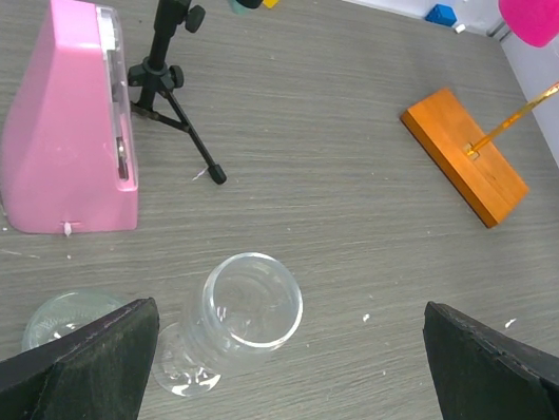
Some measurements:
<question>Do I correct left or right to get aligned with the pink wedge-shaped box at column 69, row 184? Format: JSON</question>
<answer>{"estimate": "left"}</answer>
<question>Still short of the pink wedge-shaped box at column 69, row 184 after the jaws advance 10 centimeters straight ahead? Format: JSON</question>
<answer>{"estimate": true}</answer>
